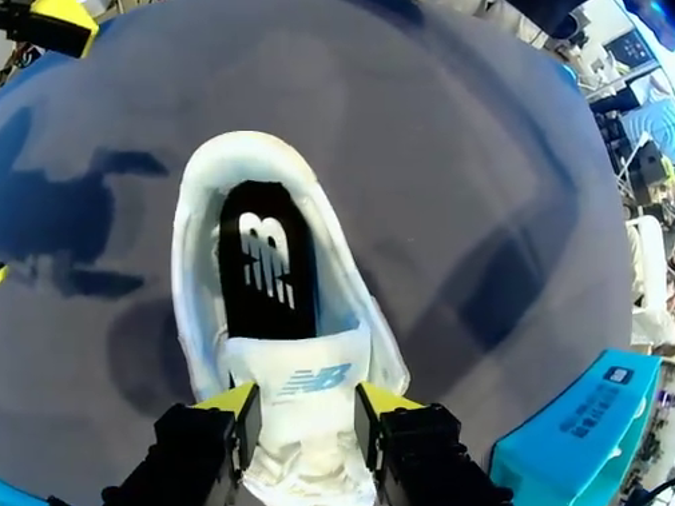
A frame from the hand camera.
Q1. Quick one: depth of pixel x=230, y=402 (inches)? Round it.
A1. 3 inches

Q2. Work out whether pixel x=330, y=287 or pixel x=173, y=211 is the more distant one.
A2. Pixel x=173, y=211

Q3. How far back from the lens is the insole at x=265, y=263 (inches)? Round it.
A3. 6 inches

